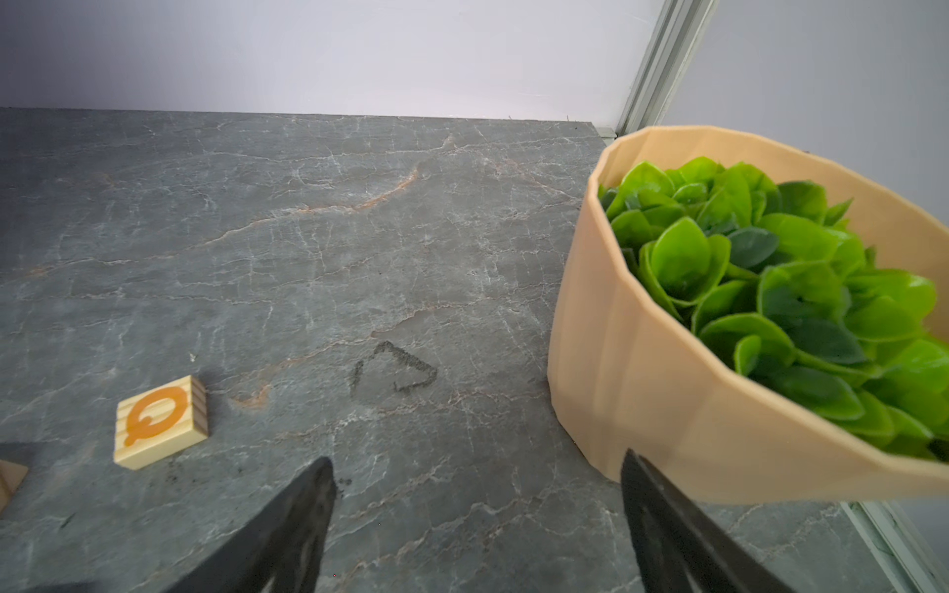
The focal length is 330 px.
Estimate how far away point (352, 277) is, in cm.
23.8
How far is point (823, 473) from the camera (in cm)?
7.7
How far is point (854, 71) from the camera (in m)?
0.238
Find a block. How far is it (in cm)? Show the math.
Position in the image: (159, 418)
Opposite edges: (147, 391), (171, 454)
Span in the image = sqrt((171 - 147)**2 + (454 - 391)**2) = 67 px
Actual span ~ 3.2 cm
Depth = focal length * actual span / span in the image = 330 * 3.2 / 67 = 15.8 cm
